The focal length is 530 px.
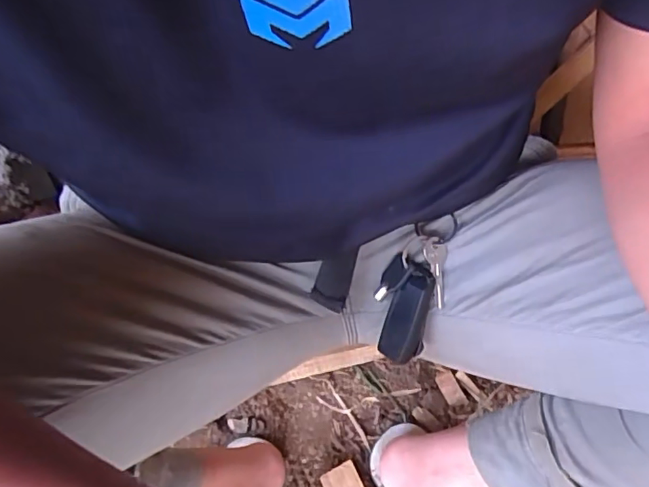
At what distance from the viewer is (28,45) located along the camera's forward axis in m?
0.188

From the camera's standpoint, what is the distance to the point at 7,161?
0.785 m

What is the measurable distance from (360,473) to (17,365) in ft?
1.263

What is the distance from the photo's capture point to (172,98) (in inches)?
9.03

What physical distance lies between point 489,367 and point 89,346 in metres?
0.274

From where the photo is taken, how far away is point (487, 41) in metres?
0.234

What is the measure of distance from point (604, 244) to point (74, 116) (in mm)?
303

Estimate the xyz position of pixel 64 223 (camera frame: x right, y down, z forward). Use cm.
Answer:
(-17.6, -1.4, 37.7)

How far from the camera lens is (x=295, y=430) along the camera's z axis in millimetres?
617

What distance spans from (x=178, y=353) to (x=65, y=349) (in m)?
0.068

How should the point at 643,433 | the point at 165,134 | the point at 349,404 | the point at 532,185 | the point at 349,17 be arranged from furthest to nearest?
the point at 349,404
the point at 532,185
the point at 643,433
the point at 165,134
the point at 349,17

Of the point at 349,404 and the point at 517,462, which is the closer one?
the point at 517,462

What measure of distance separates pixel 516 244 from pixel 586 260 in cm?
4.9

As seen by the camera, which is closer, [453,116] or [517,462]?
[453,116]

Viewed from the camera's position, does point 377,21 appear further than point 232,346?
No

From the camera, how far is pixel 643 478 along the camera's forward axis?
1.063ft

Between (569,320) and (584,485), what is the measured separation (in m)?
0.129

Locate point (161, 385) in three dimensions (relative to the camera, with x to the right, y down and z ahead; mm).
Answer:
(-106, 93, 354)

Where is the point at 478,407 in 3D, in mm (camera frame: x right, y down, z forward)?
(179, 190, 602)

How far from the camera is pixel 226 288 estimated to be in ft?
1.266

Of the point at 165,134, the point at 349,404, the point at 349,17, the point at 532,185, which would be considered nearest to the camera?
the point at 349,17

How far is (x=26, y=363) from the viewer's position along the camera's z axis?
0.976 feet

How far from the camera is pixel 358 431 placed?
607 mm
